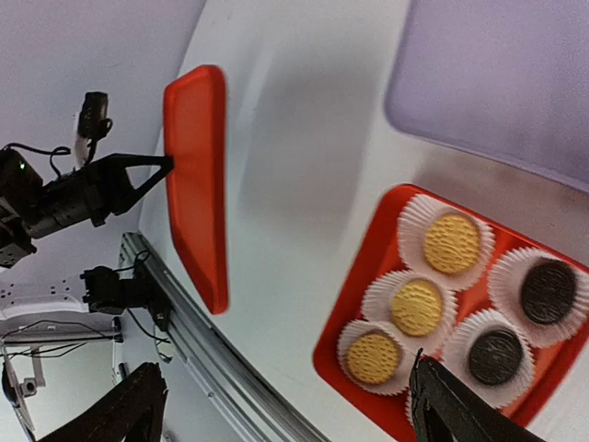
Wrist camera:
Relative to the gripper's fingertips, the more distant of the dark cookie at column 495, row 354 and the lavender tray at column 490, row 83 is the lavender tray.
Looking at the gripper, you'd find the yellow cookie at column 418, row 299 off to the right in this shot.
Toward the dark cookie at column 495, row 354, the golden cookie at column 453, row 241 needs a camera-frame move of 0.03 metres to the right, 0.09 metres down and 0.04 metres back.
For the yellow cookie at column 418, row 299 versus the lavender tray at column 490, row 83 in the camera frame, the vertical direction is down.
